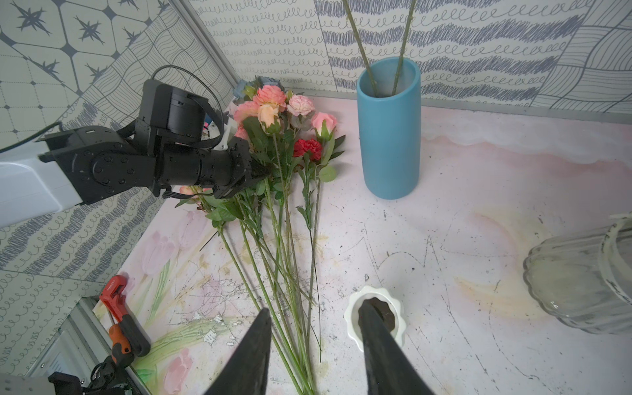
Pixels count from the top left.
Between the blue vase and the shorter pink rose at x=301, y=104, the object deeper in the scene is the shorter pink rose.
In reality, the blue vase is 8 centimeters wide.
Along the camera's viewing axis, the red carnation is 46 centimeters out.
The real-world length of the blue vase comes to approximately 21 centimeters.
